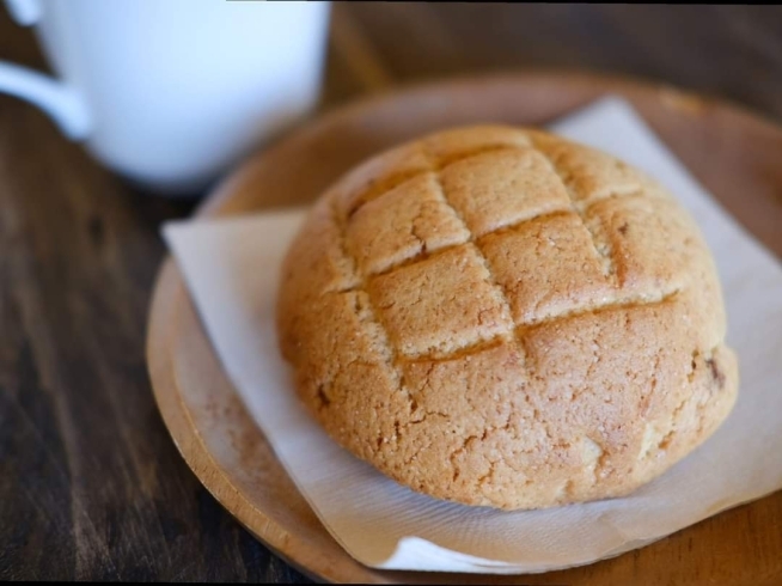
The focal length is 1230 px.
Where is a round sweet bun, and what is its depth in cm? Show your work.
Pixel: (507, 319)
Edge pixels: (285, 273), (737, 370)
Size in the image = √((737 - 285)² + (370 - 273)²) = 462 px
Actual size ≈ 10.7 cm
Depth = focal length · actual size / size in the image = 1230 · 10.7 / 462 = 28.5 cm
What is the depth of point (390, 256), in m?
0.293
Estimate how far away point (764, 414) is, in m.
0.307
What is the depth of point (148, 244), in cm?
36.8
